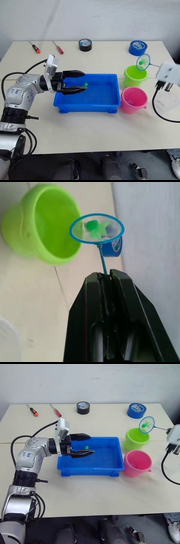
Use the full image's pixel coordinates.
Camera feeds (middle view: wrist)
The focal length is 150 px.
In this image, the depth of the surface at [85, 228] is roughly 19 cm.
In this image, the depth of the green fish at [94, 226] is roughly 19 cm.
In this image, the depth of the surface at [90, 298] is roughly 6 cm.
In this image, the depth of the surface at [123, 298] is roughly 6 cm.
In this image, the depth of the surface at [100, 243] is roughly 18 cm.
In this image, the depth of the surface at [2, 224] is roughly 19 cm.
